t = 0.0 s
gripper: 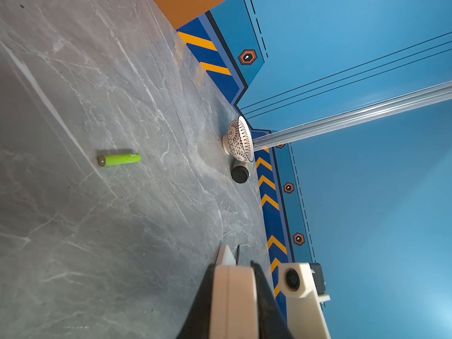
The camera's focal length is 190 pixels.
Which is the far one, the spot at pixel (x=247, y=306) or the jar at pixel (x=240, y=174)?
The jar at pixel (x=240, y=174)
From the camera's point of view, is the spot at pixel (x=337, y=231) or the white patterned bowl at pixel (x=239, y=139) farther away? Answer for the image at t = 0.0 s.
The spot at pixel (x=337, y=231)
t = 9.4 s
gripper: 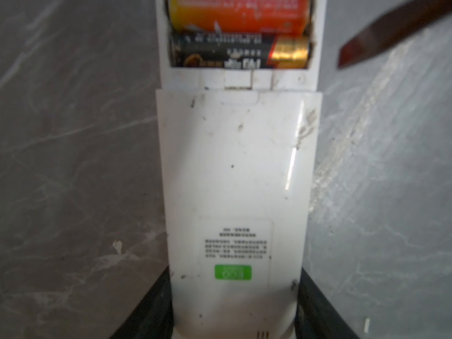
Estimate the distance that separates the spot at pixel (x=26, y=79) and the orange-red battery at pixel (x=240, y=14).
4.1 in
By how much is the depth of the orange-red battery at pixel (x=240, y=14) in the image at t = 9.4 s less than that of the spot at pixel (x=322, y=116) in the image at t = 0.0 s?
27.7 in
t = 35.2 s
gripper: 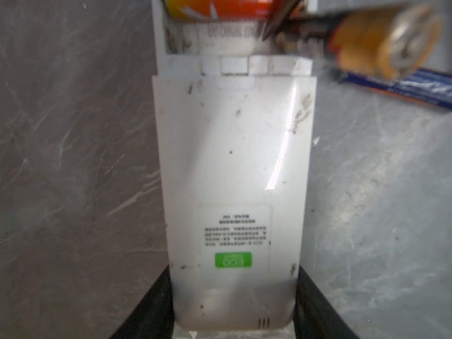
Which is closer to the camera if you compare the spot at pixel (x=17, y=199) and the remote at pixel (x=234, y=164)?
The remote at pixel (x=234, y=164)
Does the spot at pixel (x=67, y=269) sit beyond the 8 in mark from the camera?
No
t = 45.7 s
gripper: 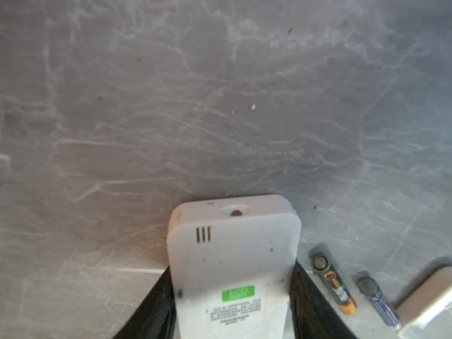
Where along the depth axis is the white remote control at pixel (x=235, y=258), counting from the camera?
3.1 in
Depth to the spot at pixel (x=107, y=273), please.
4.1 in
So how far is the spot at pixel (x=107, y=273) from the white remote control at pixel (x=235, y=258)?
2.9 in
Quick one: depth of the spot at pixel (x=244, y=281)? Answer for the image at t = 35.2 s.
3.0 in
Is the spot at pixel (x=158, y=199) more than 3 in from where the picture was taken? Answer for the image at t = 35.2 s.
Yes
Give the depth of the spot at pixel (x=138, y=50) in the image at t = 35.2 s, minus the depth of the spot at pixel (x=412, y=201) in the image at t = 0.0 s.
-21.2 in
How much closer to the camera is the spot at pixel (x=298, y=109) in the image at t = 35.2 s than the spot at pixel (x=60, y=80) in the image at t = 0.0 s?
4.4 in
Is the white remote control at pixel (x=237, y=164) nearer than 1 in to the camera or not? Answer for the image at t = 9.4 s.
No
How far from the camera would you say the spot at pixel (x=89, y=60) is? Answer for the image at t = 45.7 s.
2.6 in
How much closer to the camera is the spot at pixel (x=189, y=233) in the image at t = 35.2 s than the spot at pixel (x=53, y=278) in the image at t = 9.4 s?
1.9 in
